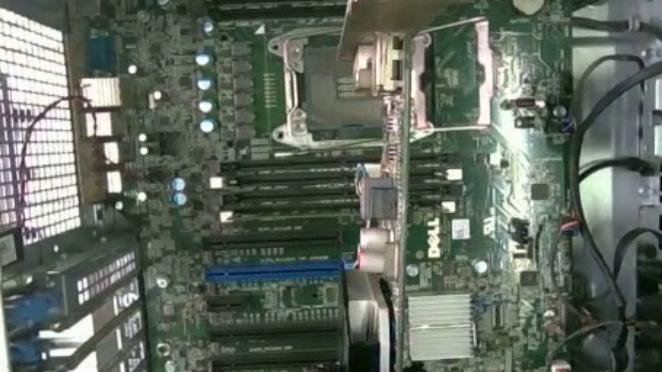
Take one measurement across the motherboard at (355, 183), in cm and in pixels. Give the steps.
Physical size: about 29.1 cm
Edges: (111, 192), (563, 177)
Apparent size = sqrt((563 - 111)^2 + (192 - 177)^2) = 452 px
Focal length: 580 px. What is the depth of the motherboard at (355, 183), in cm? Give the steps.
Distance = focal length * physical size / apparent size = 580 * 29.1 / 452 = 37.3 cm
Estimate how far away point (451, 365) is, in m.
0.389
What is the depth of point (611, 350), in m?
0.377
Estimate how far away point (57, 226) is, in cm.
30.8
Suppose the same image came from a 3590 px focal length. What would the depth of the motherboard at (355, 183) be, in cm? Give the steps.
Distance = focal length * physical size / apparent size = 3590 * 29.1 / 452 = 231.1 cm
